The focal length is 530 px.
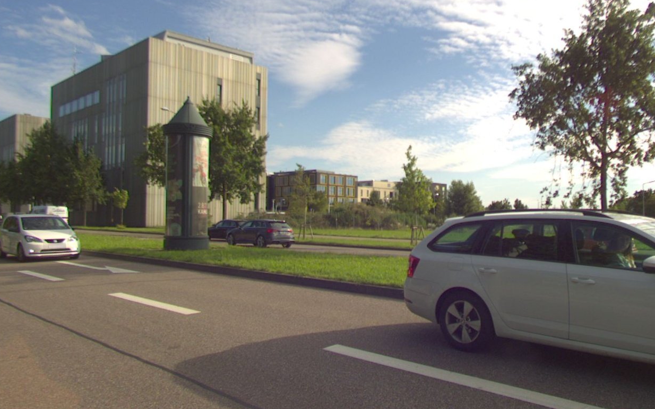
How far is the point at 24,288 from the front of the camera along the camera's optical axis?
11.8 metres

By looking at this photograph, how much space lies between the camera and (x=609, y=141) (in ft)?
66.7

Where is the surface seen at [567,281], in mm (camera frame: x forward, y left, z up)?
(4556, -2158, -678)

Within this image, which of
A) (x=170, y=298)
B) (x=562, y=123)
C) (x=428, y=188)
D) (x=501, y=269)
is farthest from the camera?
(x=428, y=188)

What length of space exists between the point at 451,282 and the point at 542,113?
20.6 metres

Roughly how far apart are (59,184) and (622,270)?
72.0 metres

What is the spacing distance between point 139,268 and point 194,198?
158 inches

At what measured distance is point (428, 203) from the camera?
90.9ft

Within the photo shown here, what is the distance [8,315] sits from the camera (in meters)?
8.46

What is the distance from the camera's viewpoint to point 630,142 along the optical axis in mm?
21023

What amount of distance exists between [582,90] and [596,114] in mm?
1797

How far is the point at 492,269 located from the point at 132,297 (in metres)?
7.22

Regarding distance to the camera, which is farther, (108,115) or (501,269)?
(108,115)

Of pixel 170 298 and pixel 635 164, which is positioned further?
pixel 635 164

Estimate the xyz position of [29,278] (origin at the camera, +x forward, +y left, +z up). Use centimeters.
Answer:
(1367, 716, -174)

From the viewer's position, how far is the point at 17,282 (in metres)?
12.7

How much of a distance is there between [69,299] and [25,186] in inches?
3080

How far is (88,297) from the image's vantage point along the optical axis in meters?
10.1

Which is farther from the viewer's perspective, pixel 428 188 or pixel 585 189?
pixel 428 188

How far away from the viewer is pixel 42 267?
1664cm

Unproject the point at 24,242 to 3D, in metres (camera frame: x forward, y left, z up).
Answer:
(17.92, 9.53, -1.17)

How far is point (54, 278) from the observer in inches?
532

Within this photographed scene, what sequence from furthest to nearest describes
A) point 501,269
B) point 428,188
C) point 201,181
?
point 428,188
point 201,181
point 501,269
